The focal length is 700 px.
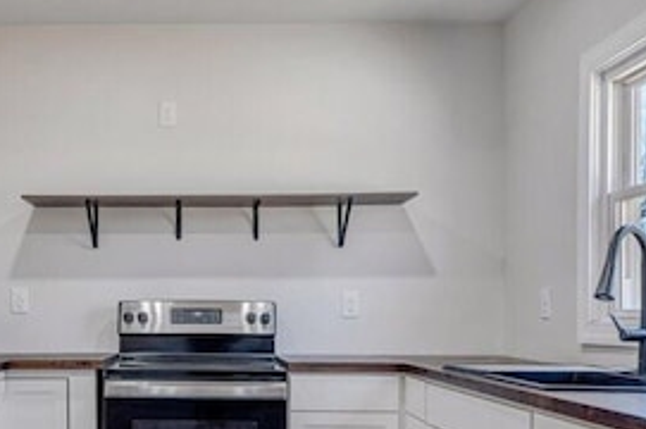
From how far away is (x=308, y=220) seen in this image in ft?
11.0

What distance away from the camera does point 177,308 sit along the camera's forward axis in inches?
121

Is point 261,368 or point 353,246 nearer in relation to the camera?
point 261,368

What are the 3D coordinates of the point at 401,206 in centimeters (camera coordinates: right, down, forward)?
(33, -2, 342)

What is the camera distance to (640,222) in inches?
104

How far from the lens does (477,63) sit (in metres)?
3.58

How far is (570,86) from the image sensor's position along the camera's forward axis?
2995 millimetres

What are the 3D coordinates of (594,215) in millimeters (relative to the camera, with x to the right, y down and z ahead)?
(933, 29, 2776)

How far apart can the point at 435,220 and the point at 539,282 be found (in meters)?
0.55

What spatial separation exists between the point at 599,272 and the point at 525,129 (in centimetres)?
83

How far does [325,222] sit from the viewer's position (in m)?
3.35

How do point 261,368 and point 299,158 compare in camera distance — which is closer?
point 261,368

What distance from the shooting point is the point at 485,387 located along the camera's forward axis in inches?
79.5

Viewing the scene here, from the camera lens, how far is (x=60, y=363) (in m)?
2.56

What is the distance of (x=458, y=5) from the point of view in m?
3.37

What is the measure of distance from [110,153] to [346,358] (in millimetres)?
1434

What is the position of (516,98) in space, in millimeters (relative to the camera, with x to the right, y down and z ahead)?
(812, -485, 3465)

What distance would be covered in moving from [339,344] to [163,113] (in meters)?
1.36

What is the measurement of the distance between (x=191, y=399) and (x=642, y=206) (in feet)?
5.54

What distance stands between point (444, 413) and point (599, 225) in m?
0.92
